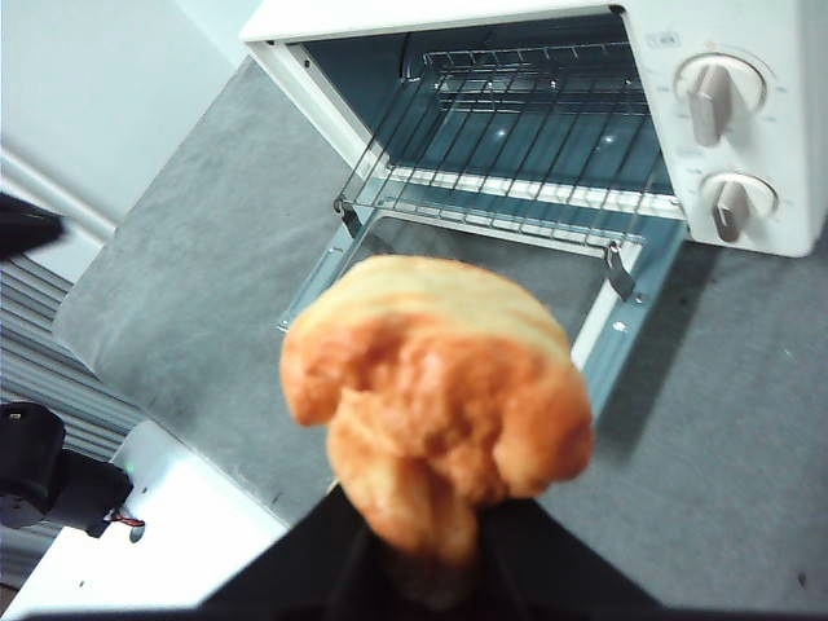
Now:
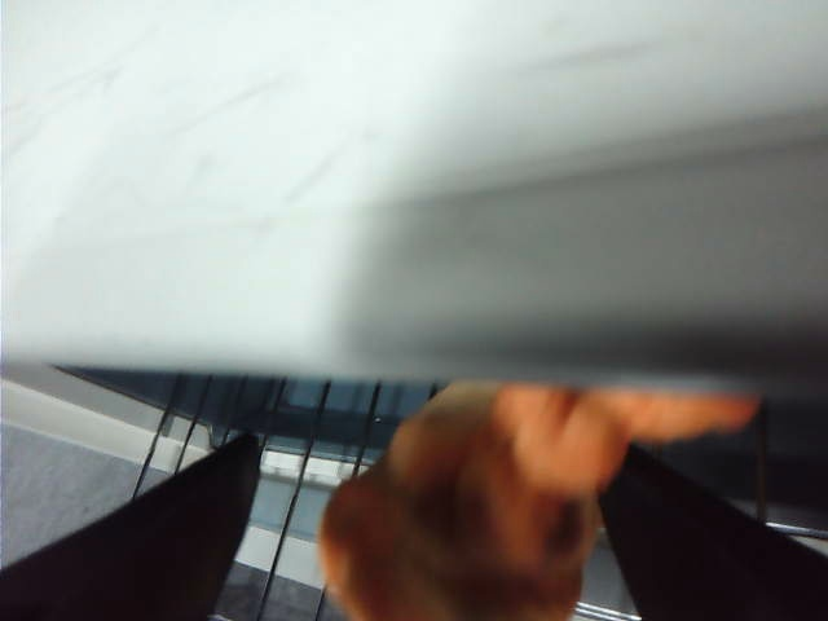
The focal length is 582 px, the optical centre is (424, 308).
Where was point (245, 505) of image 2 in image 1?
on the gripper
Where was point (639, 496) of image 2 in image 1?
on the gripper
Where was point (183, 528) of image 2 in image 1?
on the gripper
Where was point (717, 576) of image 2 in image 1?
on the gripper
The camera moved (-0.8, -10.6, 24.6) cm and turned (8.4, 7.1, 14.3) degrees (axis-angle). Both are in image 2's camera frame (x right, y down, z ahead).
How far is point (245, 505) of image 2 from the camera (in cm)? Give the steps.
In image 1: it moves with the camera, so can't triangulate
Depth ≈ 11.4 cm
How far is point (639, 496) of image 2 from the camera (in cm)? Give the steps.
In image 1: it moves with the camera, so can't triangulate
Depth ≈ 9.8 cm
